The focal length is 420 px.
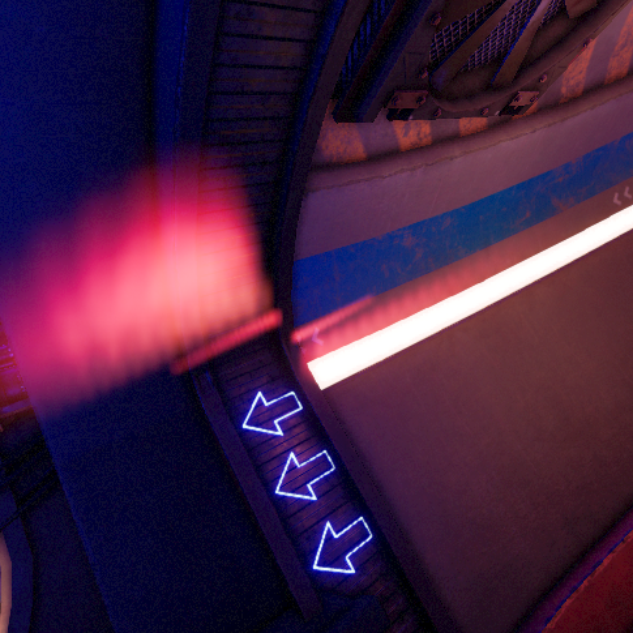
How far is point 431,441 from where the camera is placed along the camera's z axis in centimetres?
1047

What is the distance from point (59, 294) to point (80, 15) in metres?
3.75

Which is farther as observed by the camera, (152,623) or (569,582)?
(569,582)

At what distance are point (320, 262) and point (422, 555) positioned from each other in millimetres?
6784

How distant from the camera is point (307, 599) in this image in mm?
6942

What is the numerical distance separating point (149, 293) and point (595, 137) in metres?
14.2

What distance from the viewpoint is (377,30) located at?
19.9ft

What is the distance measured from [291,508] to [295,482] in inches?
19.0

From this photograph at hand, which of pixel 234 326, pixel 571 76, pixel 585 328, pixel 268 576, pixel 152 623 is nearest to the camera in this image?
pixel 152 623

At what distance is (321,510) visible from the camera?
8015 mm

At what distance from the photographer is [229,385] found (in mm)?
8388

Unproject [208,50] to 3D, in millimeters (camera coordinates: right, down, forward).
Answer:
(-1277, -3088, 4873)

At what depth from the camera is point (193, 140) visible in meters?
5.63

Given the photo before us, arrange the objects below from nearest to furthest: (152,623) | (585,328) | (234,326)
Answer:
1. (152,623)
2. (234,326)
3. (585,328)

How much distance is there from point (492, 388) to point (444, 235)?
4461 millimetres

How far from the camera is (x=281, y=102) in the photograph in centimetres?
643

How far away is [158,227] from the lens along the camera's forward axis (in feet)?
22.6

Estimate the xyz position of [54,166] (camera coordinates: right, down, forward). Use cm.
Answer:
(-355, -202, 545)

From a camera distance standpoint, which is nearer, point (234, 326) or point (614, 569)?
point (234, 326)

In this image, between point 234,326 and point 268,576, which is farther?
point 234,326

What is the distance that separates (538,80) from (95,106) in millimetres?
8610

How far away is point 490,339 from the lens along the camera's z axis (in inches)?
494

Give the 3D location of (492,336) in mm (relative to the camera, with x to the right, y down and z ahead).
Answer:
(5109, 598, 12649)
